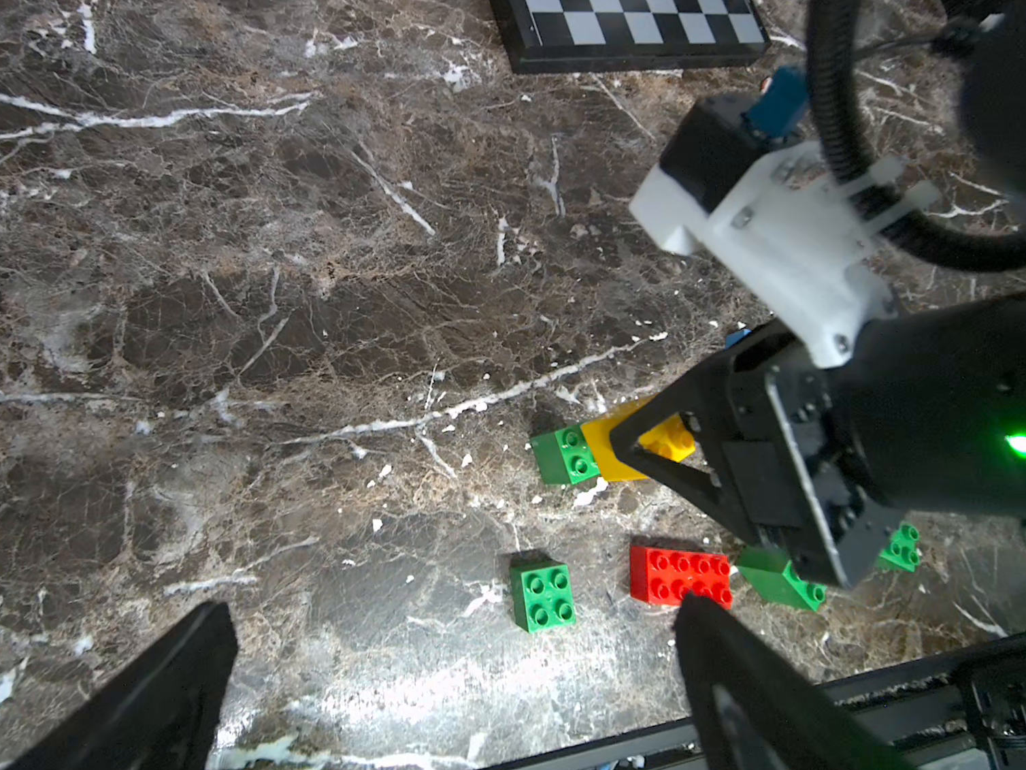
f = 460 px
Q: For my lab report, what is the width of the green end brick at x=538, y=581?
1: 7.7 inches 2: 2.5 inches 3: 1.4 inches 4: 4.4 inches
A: 3: 1.4 inches
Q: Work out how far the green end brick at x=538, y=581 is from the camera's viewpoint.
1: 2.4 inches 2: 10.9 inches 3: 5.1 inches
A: 2: 10.9 inches
